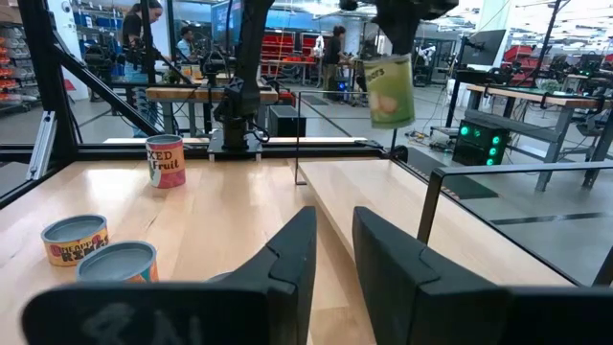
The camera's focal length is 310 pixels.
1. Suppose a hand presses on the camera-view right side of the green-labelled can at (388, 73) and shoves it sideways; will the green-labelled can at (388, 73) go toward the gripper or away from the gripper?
toward the gripper
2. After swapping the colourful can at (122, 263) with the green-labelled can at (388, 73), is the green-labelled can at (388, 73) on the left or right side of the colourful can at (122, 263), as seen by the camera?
left
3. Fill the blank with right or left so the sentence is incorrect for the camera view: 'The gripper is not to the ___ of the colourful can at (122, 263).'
right
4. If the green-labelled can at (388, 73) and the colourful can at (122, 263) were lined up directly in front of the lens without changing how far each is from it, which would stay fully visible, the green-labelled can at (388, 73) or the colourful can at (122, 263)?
the colourful can
